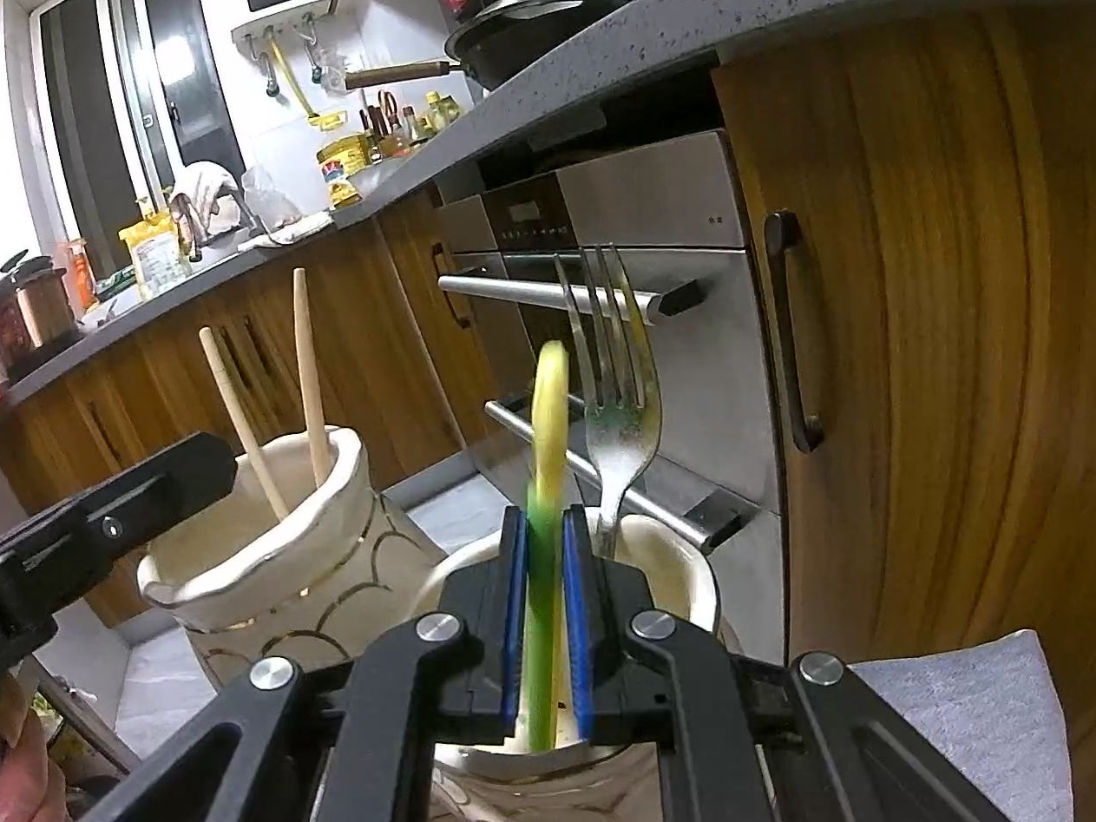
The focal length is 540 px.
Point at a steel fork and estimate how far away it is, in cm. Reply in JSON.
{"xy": [625, 395], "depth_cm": 14.1}
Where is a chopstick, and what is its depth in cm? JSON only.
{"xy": [239, 415], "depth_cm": 16.7}
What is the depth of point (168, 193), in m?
1.425
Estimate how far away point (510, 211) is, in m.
0.557
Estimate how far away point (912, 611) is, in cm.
27.8
